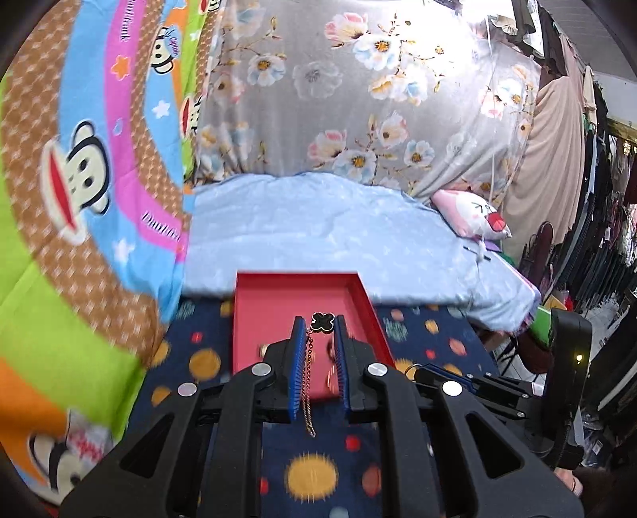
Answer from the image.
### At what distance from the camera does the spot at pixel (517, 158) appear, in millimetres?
~932 millimetres.

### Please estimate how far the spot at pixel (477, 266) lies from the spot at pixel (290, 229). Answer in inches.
~26.3 inches.

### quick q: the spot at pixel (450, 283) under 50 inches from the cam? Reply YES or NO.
YES.

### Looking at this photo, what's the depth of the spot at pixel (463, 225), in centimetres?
~98.6 centimetres.

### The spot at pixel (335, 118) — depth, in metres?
~0.983 metres.

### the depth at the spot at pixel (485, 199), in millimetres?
~1157 millimetres.

